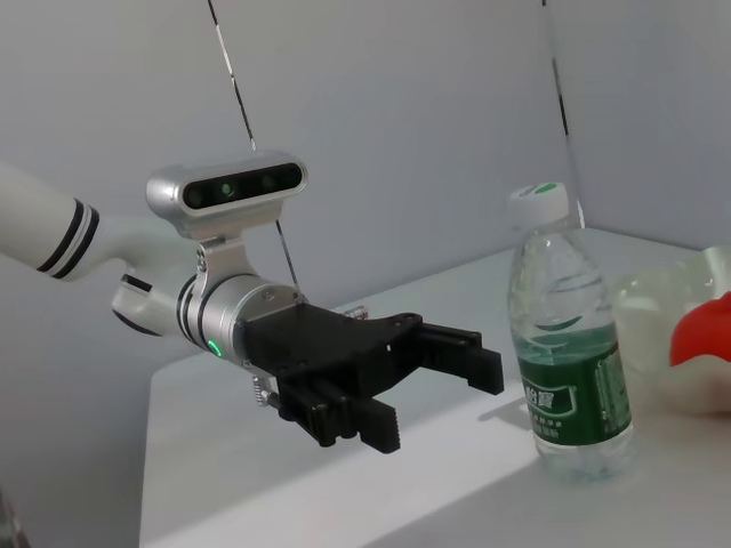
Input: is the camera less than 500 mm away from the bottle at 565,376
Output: Yes
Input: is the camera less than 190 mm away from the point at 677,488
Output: No
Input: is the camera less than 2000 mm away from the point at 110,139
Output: Yes
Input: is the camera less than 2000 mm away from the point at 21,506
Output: Yes
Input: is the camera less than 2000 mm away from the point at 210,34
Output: Yes
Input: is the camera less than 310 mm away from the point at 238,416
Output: No
